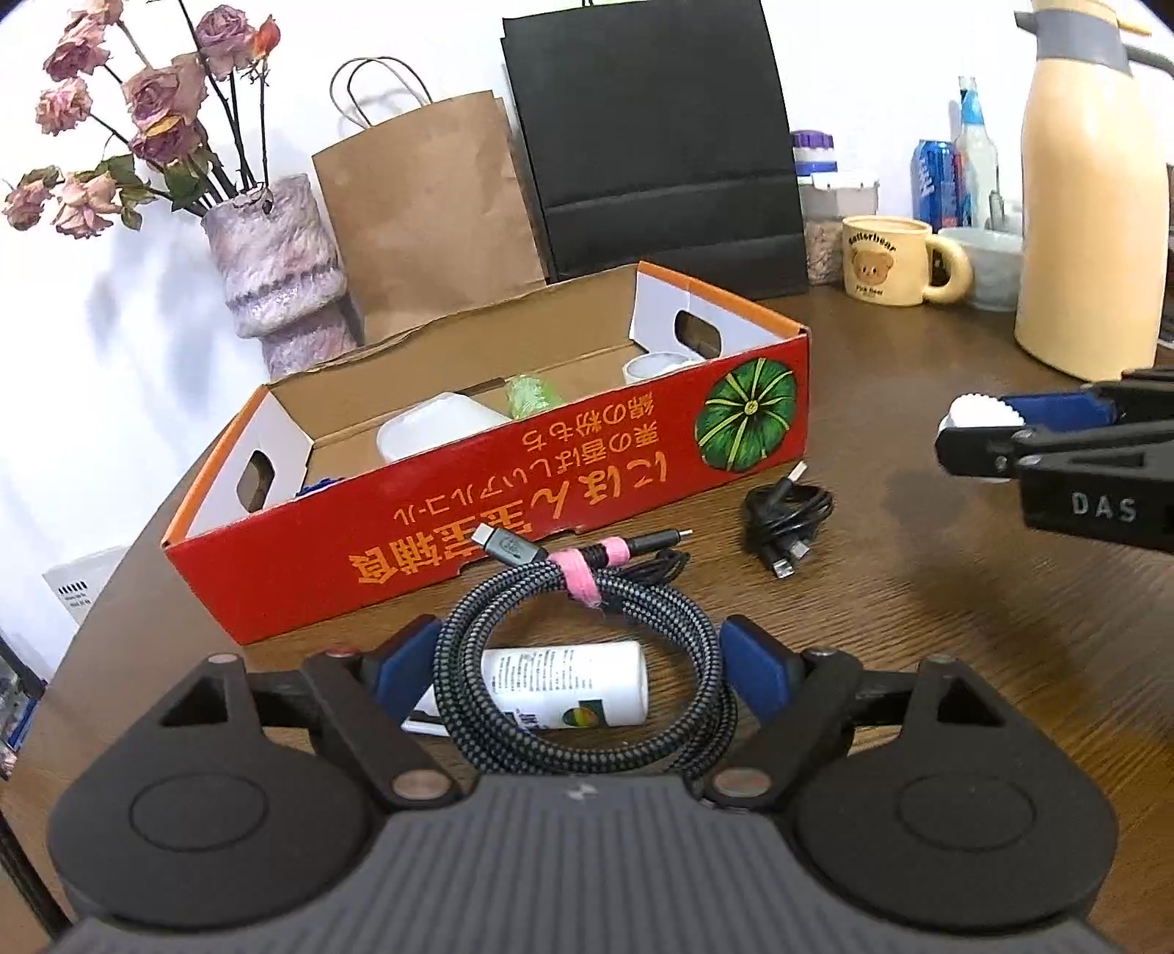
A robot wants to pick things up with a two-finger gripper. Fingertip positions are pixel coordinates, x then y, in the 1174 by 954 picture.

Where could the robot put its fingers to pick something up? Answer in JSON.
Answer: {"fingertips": [[709, 564], [854, 493]]}

